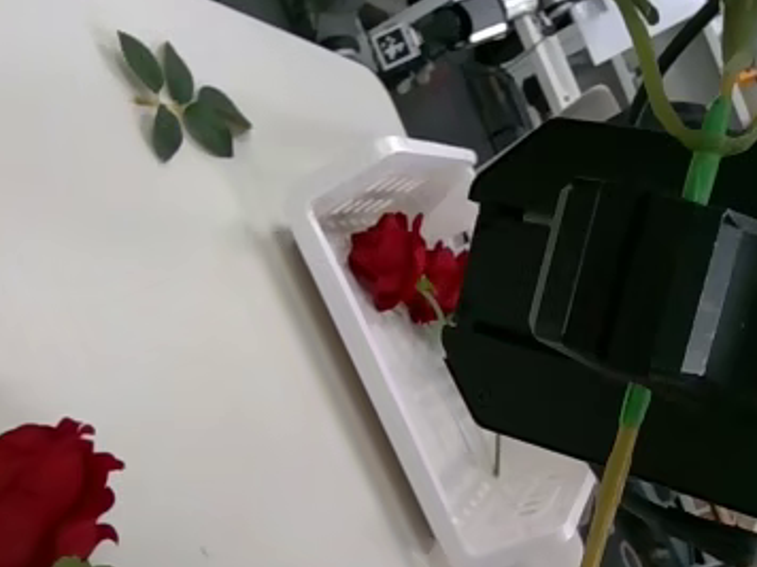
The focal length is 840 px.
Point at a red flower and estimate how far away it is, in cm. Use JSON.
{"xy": [390, 262], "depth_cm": 75.3}
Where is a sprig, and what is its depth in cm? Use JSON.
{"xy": [213, 119], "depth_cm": 65.8}
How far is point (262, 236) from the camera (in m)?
0.671
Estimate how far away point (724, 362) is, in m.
0.128
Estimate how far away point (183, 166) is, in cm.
60.6
